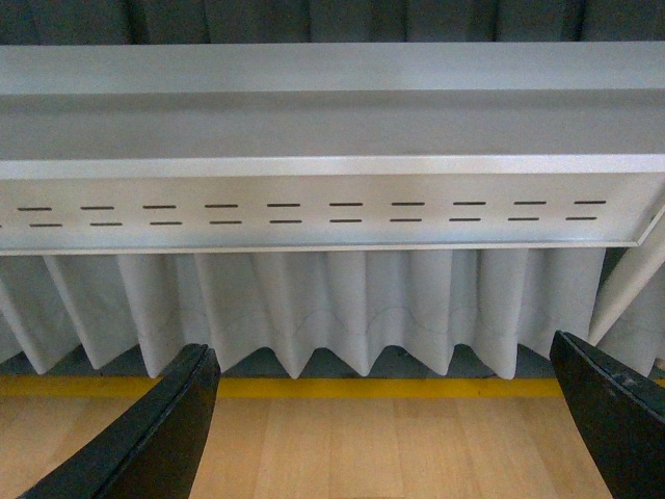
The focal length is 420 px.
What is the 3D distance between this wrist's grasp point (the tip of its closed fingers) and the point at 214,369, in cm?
3.7

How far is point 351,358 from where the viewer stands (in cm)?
74.1

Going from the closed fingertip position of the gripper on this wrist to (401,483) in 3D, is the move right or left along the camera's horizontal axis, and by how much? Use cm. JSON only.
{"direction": "right", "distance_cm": 10.1}

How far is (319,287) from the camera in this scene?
2.445ft

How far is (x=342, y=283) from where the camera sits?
70.9 cm

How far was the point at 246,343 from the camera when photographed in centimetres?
79.5

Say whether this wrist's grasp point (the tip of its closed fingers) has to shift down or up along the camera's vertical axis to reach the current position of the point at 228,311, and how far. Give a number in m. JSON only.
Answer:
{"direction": "down", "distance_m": 0.079}

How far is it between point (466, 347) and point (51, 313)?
80.4 centimetres

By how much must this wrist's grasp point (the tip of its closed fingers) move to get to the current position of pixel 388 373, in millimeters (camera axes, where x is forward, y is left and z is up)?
(700, -99, -208)

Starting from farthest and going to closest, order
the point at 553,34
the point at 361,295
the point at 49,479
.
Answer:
the point at 361,295
the point at 553,34
the point at 49,479

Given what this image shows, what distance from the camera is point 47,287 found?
2.523ft

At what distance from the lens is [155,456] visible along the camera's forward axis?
0.07m

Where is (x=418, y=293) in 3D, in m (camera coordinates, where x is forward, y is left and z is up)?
(0.725, -0.149, -0.069)

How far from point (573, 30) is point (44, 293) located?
969mm

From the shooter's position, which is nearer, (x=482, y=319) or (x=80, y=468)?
(x=80, y=468)

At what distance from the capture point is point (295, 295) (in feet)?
2.37

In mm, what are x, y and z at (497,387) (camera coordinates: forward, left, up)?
(797, -318, -257)

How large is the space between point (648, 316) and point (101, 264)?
97.0 centimetres

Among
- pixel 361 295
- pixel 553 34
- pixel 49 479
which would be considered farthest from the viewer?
pixel 361 295

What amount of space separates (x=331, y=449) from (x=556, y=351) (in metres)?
0.68

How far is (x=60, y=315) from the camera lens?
0.79m

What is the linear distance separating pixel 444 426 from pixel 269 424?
0.31 m

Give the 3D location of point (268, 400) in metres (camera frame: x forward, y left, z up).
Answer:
(0.774, 0.120, -0.274)

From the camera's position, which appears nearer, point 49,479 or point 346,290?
point 49,479

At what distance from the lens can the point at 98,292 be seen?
754 mm

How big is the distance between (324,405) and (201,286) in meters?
0.32

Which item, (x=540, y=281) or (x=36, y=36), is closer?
(x=36, y=36)
